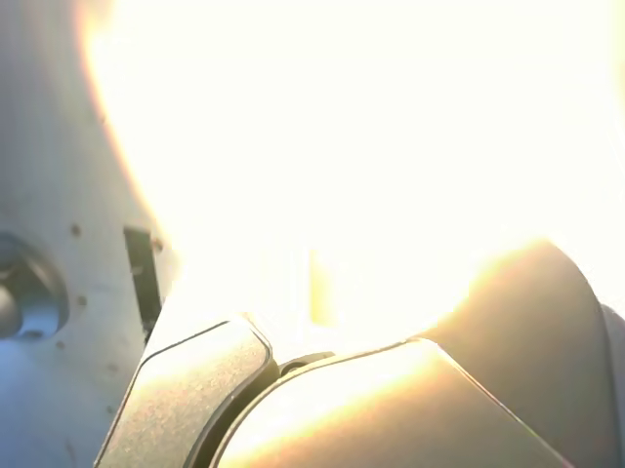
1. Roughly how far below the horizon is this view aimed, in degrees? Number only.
60
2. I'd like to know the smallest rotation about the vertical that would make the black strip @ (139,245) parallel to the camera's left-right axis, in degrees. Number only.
87
